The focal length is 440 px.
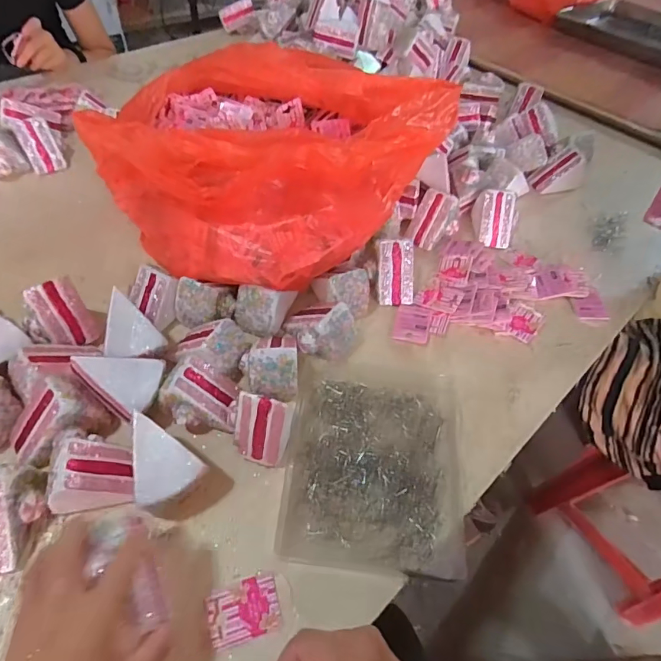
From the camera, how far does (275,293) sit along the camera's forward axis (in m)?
0.55

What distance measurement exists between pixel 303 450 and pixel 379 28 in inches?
41.02

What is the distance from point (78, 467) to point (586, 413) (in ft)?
2.75

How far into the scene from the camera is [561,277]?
0.69 m

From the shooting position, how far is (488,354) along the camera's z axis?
0.60m

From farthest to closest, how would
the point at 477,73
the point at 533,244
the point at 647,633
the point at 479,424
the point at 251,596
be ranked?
the point at 647,633
the point at 477,73
the point at 533,244
the point at 479,424
the point at 251,596

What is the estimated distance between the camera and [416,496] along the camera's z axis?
1.516 ft

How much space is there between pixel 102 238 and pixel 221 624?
568 millimetres

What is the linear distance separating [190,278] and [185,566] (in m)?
0.32

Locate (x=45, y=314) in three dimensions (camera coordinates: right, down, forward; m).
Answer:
(-0.328, -0.018, 0.510)

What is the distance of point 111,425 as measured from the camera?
0.49 metres

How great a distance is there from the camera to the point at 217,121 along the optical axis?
2.040 ft

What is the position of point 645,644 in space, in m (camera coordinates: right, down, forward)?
(0.833, 0.832, 1.175)

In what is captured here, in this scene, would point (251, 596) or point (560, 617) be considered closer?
point (251, 596)

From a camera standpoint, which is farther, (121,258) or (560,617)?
(560,617)

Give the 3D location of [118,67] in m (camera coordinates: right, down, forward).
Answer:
(-0.517, -0.641, 1.082)

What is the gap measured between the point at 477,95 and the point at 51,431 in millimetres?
1113

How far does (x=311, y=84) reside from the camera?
0.64 meters

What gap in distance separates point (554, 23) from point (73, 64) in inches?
63.25

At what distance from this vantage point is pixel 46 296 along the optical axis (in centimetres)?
50.4

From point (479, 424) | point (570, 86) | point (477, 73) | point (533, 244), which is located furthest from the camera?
point (570, 86)

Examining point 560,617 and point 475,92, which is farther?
point 560,617

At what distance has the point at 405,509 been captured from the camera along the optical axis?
17.93 inches
